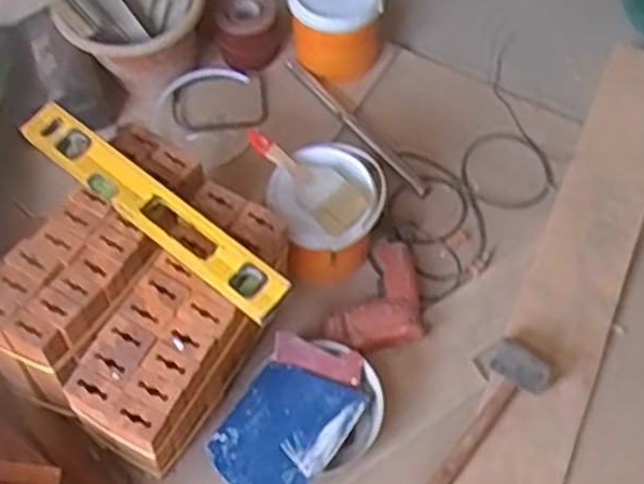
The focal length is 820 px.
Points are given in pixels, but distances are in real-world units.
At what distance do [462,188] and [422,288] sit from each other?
0.208 metres

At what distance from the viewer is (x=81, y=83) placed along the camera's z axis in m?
1.402

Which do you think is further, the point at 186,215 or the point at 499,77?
the point at 499,77

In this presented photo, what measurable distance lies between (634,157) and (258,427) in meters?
0.781

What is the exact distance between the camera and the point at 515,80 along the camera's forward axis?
149.6 centimetres

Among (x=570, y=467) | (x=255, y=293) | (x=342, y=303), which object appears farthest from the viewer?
(x=342, y=303)

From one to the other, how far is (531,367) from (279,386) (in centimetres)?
35.5

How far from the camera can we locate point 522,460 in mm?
1140

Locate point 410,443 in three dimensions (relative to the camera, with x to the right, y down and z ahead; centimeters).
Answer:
(12.7, 28.7, 115.8)

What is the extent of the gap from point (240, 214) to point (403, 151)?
1.449 feet

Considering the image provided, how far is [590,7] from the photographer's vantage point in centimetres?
157.9

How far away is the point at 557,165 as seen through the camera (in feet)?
4.568

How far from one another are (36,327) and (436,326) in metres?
0.580

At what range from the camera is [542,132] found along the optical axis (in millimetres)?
1437

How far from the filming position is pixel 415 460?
1.145 m

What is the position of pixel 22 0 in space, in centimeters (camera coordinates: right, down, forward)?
(-49.8, -40.0, 141.6)

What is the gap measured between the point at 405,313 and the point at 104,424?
46.1cm

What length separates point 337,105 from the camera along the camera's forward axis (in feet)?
4.842

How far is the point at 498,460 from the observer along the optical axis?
44.95 inches

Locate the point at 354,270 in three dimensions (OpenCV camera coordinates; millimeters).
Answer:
(53, 46, 1311)

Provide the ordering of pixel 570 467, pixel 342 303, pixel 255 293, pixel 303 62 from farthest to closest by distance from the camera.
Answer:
pixel 303 62 > pixel 342 303 > pixel 570 467 > pixel 255 293

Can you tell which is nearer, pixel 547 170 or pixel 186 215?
pixel 186 215

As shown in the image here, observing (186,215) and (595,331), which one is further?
(595,331)
